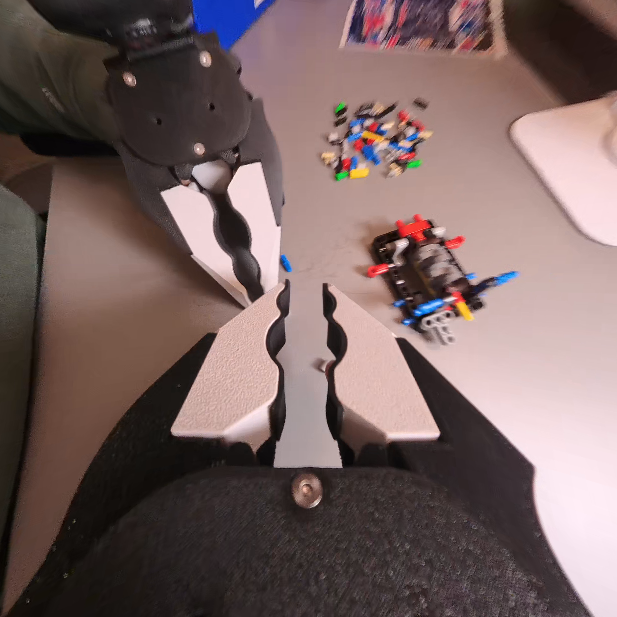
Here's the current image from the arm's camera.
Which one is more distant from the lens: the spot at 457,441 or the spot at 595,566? The spot at 595,566
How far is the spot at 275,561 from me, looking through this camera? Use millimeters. Approx. 41 millimetres
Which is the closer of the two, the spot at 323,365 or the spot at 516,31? The spot at 323,365
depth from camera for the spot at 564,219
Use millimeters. Approx. 234 millimetres
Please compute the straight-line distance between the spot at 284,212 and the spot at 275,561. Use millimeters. Approx. 245 millimetres
